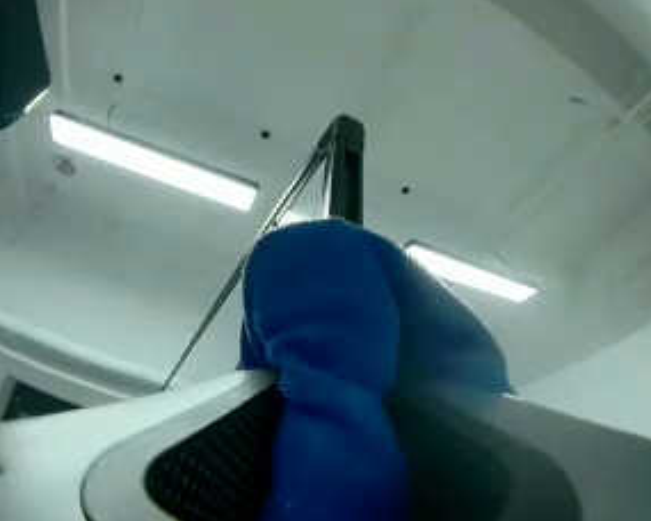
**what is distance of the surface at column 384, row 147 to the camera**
Approximately 1.79 m.

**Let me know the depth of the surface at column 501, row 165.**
The camera is 1.80 m from the surface at column 501, row 165.

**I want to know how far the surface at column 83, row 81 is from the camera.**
It's roughly 1.55 m from the lens.

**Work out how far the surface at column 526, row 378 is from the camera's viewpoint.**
The depth is 2.66 m.

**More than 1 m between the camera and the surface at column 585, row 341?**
yes

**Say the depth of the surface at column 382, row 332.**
0.10 m, roughly.

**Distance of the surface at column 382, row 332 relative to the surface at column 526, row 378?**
I get 3.22 m.

